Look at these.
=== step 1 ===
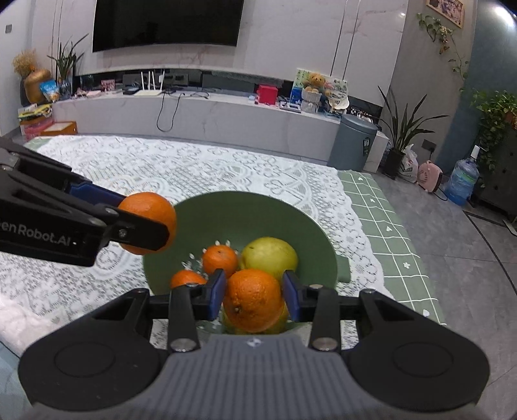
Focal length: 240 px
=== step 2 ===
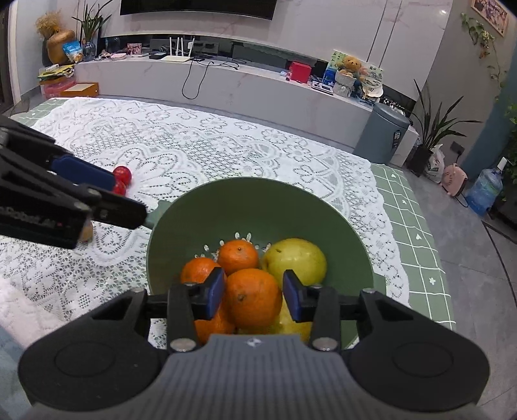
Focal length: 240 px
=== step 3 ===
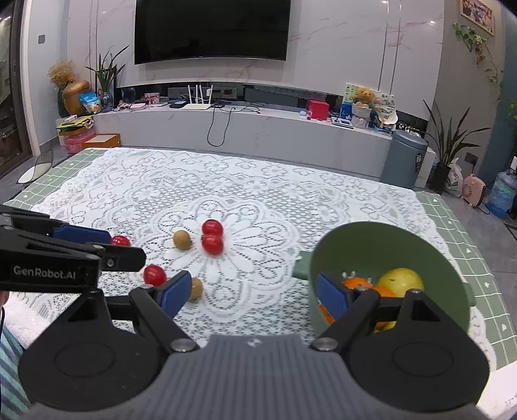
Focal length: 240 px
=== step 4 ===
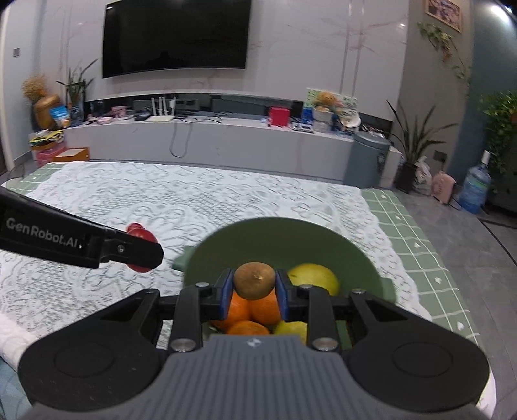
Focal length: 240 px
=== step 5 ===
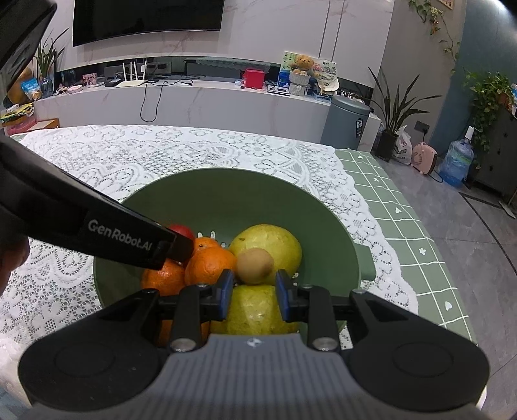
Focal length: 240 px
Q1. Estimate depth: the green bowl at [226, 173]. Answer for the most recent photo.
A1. 0.24 meters from the camera.

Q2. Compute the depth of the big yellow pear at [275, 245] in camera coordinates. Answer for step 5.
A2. Somewhere near 0.20 meters.

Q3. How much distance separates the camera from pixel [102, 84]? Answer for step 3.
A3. It's about 1.59 meters away.

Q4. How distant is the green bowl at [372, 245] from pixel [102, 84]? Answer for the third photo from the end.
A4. Best guess: 2.32 meters.

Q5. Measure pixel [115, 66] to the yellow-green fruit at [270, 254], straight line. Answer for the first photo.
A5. Around 2.10 meters, point to point.

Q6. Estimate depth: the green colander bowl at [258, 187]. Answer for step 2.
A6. Looks like 0.26 meters.

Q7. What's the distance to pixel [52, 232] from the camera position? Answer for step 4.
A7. About 0.07 meters from the camera.

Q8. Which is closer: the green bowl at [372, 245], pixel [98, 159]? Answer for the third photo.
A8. The green bowl at [372, 245] is closer to the camera.

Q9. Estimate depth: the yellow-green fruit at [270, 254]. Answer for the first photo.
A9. Maybe 0.26 meters.

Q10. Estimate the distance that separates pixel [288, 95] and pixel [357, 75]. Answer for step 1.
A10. About 0.56 meters, straight-line.

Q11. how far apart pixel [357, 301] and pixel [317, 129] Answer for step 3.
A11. Around 1.55 meters.

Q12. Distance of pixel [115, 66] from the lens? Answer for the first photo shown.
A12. I'd estimate 1.46 meters.

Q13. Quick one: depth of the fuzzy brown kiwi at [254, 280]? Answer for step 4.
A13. Its depth is about 0.13 meters.

